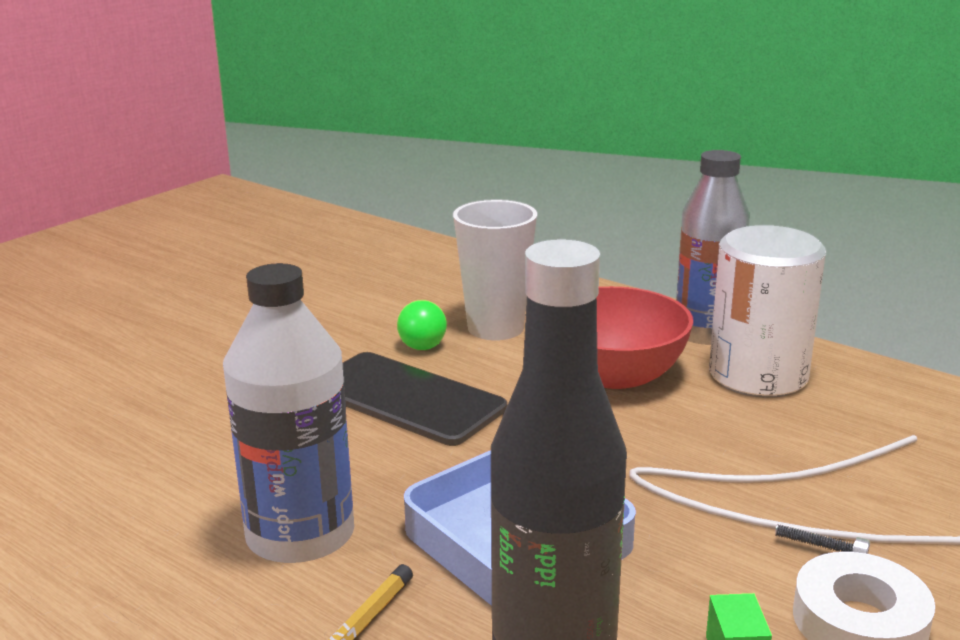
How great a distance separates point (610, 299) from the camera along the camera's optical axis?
2.835ft

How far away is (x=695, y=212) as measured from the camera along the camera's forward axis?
839mm

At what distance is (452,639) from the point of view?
568 millimetres

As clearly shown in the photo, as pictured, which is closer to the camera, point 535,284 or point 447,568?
point 535,284

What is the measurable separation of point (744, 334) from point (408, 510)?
28.8 centimetres

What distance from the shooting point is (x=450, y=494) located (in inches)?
26.58

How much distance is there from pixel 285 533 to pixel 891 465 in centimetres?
39.4

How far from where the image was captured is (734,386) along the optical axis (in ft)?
2.618

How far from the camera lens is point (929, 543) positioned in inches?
24.99

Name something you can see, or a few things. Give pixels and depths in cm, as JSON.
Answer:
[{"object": "ball", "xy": [421, 325], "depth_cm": 84.9}]

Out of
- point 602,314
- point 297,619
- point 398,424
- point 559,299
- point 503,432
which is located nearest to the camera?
point 559,299

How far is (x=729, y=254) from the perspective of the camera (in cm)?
76.8

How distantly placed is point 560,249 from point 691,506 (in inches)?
11.33

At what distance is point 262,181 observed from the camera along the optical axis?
4.030 meters

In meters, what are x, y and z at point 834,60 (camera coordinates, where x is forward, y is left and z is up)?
(3.876, -1.267, 0.928)

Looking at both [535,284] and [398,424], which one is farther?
[398,424]

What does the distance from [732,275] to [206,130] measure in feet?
2.403

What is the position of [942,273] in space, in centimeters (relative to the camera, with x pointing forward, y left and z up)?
(316.3, -134.9, 13.6)
